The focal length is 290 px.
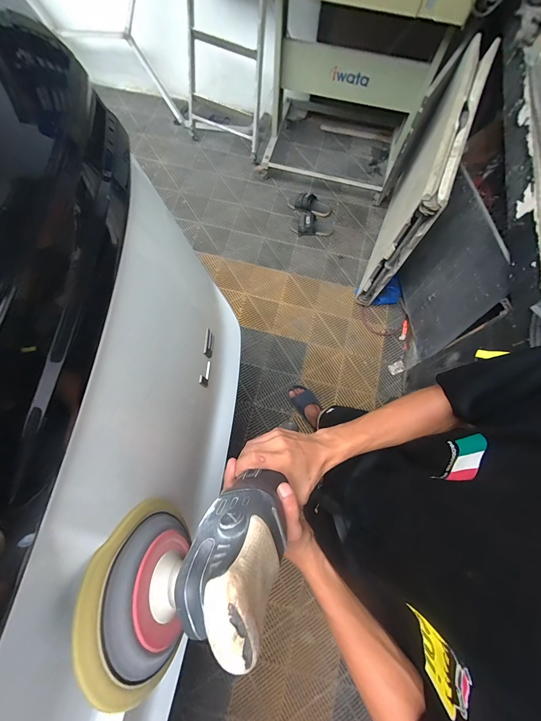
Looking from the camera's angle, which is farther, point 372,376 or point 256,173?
point 256,173

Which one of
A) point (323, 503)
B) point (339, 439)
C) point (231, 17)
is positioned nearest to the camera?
point (339, 439)

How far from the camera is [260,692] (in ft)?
3.578

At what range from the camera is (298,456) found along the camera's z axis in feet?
1.313

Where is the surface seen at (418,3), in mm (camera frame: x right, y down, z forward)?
(502, -1209, 993)

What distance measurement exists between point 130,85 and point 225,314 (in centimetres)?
211.6

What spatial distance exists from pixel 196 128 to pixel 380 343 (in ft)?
5.567

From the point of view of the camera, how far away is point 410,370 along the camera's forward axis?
1.369 meters

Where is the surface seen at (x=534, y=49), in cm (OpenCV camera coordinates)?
(80.2, -94.6, 89.2)

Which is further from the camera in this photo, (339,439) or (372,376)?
(372,376)

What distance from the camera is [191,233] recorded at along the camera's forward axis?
5.458 ft

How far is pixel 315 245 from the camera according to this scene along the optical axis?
167.0 centimetres

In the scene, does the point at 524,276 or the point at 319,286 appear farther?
the point at 319,286

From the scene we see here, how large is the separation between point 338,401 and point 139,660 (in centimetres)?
127.4

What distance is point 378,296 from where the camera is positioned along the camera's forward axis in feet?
4.967

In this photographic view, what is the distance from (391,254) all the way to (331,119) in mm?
1274

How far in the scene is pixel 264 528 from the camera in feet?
0.919

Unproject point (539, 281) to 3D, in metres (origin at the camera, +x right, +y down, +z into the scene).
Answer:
(0.697, -0.206, 0.761)

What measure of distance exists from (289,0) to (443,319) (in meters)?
1.401

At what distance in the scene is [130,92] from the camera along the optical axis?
1806 mm

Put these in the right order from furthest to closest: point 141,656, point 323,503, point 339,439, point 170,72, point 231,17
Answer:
1. point 170,72
2. point 231,17
3. point 323,503
4. point 339,439
5. point 141,656

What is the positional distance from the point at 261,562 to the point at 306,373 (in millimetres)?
1241

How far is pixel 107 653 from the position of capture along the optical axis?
0.221 m
